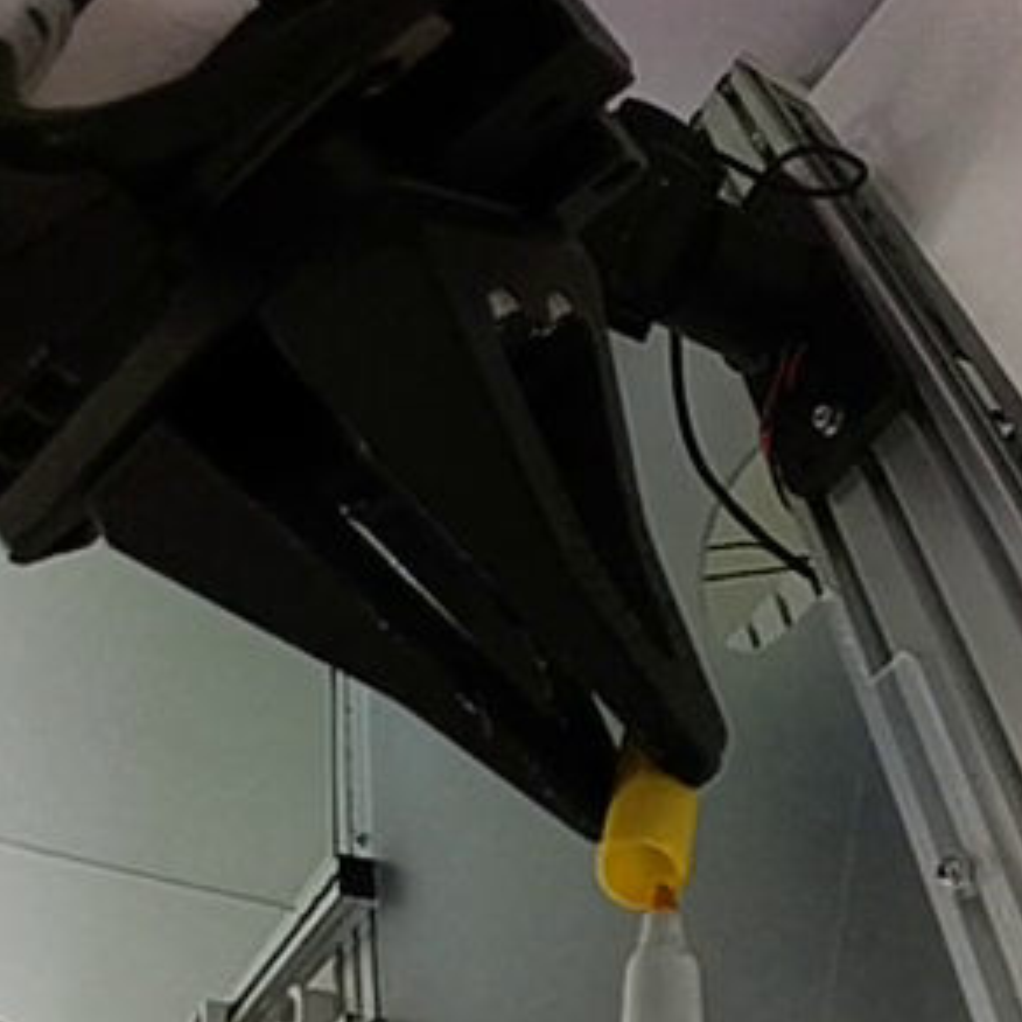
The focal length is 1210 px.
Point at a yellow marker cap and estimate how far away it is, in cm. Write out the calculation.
Pixel: (645, 852)
Endpoints: (633, 906), (666, 774)
Span in pixels = sqrt((666 - 633)^2 + (906 - 774)^2) = 136 px
Real span: about 1.7 cm
Distance = focal length * real span / span in pixels = 1210 * 1.7 / 136 = 15.1 cm
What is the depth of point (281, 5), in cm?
11.4
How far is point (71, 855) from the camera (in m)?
1.541
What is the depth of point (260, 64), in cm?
7.6
